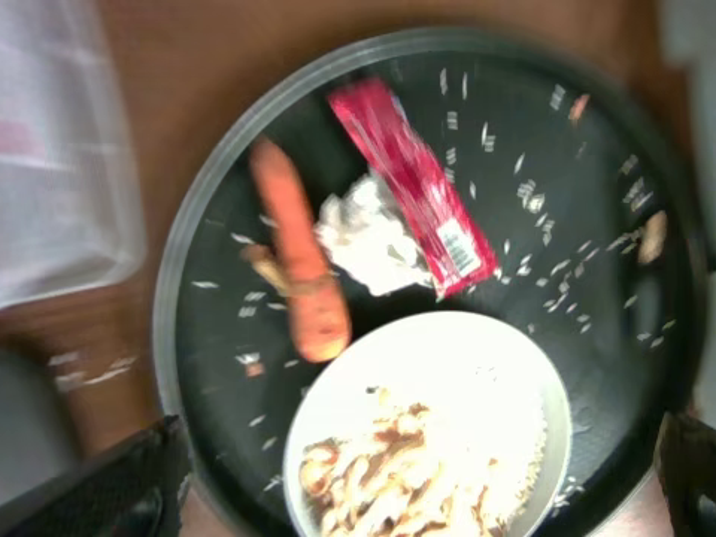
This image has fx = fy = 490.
**aim check on the carrot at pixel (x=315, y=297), tolerance 4 centimeters
Return a boolean.**
false

**you're the gripper. is the round tray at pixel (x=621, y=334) less than 60 centimeters from your fingertips? Return a boolean.**
true

**What forward advance puts the fingertips level with the carrot? (Unit: centimeters) Tell me briefly.**
The carrot is 16.1 centimeters ahead.

